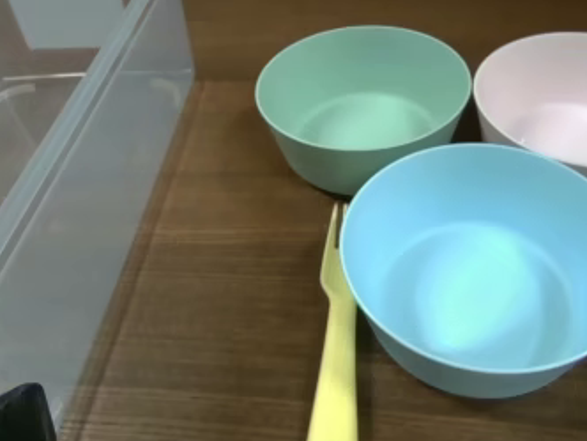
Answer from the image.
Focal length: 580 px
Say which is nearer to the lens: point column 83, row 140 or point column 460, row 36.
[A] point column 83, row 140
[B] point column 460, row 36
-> A
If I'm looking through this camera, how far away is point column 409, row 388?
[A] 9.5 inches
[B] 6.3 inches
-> A
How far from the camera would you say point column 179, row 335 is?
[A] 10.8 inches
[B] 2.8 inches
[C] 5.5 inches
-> A
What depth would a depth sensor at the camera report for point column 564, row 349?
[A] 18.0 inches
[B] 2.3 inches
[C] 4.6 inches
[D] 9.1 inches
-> D
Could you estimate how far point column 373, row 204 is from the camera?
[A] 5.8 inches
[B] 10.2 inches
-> B
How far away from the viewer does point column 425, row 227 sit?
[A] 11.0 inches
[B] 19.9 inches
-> A
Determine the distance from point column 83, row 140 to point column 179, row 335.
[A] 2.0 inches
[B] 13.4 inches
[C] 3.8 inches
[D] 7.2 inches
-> C
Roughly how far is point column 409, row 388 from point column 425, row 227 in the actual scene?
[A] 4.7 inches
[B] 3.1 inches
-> B
